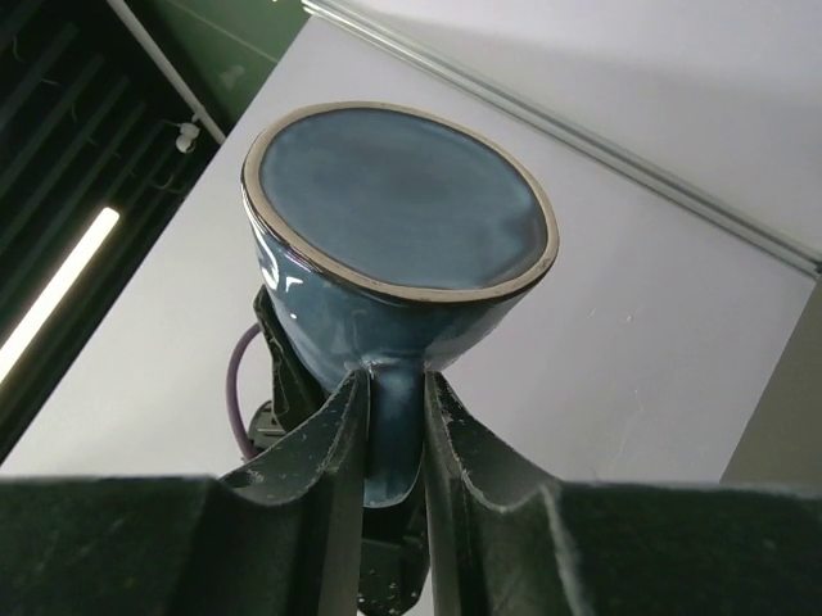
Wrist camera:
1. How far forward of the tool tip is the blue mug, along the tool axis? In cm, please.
about 3.5 centimetres
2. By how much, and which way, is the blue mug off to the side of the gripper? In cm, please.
right 0.2 centimetres
